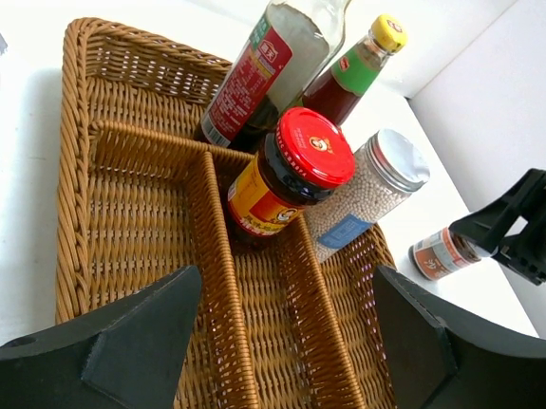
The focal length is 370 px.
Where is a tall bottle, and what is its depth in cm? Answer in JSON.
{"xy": [296, 37], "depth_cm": 27.4}
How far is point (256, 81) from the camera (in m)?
0.297
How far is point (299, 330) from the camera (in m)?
0.332
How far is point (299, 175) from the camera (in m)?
0.252
